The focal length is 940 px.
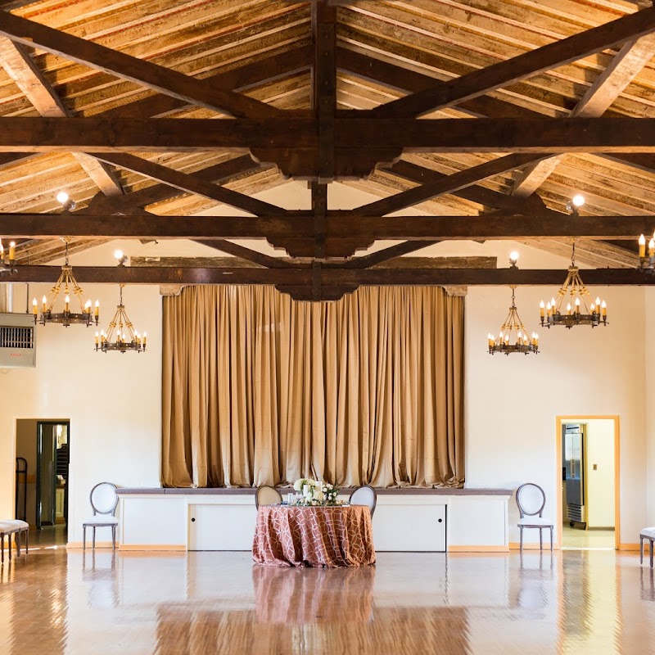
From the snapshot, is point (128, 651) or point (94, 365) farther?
point (94, 365)

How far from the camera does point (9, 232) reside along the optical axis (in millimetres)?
8828

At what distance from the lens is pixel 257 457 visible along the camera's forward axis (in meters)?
13.3

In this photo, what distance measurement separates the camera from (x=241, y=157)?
10984mm

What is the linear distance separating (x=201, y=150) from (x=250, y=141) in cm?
34

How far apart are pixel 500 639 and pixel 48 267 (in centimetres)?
666

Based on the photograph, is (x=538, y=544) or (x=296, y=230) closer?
(x=296, y=230)

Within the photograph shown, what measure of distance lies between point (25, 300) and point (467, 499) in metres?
6.95

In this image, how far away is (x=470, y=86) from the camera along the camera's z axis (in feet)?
20.5

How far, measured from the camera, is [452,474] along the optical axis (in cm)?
1350

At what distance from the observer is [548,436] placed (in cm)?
1347

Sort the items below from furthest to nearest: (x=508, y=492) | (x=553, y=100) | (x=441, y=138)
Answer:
(x=508, y=492), (x=553, y=100), (x=441, y=138)

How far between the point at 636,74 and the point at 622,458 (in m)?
8.03

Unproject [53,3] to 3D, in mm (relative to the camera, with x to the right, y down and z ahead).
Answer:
(-1945, -2300, 6664)

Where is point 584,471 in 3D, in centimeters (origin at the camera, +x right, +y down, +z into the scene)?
(460, 257, 1680)

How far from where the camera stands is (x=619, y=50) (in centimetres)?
665

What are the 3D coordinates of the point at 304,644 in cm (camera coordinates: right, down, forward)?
(-18, 239, 707)

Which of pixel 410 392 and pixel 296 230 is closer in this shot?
pixel 296 230

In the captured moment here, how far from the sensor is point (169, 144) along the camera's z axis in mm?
6387

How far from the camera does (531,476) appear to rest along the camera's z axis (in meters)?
13.4

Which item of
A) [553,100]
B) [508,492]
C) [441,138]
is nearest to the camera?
[441,138]

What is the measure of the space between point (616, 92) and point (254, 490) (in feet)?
26.5

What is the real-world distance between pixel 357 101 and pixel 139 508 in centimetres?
638
